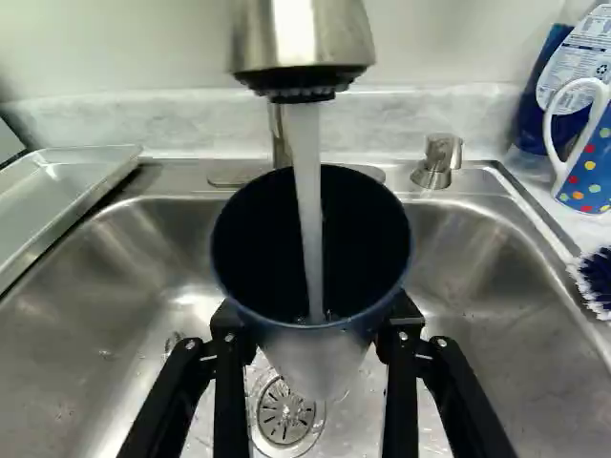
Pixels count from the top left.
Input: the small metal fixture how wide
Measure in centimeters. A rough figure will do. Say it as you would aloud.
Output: four centimetres
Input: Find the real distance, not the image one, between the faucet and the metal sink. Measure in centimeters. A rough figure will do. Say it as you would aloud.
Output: thirty-nine centimetres
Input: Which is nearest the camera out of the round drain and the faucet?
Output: the faucet
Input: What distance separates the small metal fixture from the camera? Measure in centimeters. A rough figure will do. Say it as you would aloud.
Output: twenty-nine centimetres
